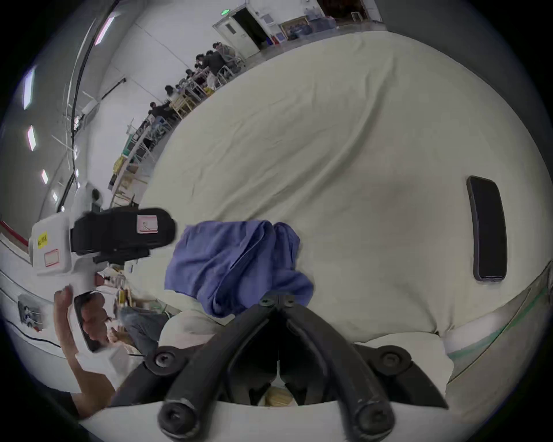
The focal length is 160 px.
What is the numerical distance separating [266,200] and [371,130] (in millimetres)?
238

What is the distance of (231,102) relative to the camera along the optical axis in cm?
64.9

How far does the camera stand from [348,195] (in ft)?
0.732

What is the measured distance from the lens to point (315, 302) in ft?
0.643

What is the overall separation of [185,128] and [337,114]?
1136 mm

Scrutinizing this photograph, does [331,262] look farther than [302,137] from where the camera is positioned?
No

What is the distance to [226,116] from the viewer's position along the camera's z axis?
0.592m

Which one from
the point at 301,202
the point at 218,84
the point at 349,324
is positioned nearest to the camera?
the point at 349,324

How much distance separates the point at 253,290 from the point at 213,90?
218.09 inches

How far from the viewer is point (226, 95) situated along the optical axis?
2.556 ft

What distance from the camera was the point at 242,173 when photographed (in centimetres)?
36.7

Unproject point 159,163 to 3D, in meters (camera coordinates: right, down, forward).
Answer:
(-0.875, -0.437, 0.979)

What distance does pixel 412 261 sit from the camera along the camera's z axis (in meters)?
0.150

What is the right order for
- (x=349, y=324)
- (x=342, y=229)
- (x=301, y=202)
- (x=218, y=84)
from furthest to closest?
(x=218, y=84)
(x=301, y=202)
(x=342, y=229)
(x=349, y=324)

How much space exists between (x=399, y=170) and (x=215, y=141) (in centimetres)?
57.3

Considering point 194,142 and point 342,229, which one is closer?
point 342,229

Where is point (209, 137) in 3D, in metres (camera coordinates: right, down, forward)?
(-0.276, -0.344, 0.584)

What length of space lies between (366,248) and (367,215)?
0.045 m

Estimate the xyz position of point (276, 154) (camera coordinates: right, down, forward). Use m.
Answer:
(-0.001, -0.144, 0.334)

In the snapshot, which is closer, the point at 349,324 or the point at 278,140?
the point at 349,324

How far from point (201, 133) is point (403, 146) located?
2.658 ft

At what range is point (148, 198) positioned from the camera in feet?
2.660

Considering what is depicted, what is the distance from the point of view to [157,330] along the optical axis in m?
0.674
